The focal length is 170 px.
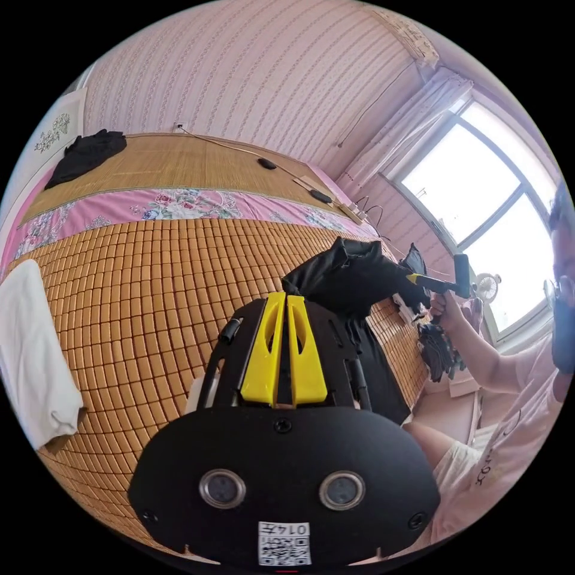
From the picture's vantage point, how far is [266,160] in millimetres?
988

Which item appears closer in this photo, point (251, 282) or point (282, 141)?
point (251, 282)

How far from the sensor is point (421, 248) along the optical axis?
1461 millimetres

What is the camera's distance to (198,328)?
333mm

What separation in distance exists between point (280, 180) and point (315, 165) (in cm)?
118.3

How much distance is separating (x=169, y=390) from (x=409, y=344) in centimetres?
96.5

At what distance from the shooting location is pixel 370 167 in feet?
5.076

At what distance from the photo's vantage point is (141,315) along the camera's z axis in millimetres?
276

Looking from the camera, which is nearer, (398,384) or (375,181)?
(398,384)

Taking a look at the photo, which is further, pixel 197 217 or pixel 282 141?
pixel 282 141

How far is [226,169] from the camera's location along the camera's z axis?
73.9 cm

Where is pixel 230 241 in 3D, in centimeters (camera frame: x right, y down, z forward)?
(-19.2, -16.5, 50.1)

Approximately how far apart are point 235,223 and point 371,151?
6.751ft

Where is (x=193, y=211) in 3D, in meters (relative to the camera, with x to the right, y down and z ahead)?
(-0.339, -0.283, 0.490)

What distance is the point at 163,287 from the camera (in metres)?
0.331

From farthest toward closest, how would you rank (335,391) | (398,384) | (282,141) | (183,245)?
(282,141) → (398,384) → (183,245) → (335,391)

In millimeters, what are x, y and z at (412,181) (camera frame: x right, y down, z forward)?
(1563, -1420, 1518)

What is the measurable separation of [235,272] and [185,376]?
11.38 inches

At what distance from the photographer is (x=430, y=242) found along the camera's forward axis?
1376 mm

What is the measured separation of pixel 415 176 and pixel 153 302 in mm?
2682

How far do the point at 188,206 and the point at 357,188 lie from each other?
6.704 ft

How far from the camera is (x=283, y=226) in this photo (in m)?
0.677

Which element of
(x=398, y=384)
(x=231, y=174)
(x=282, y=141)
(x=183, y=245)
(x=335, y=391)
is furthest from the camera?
(x=282, y=141)
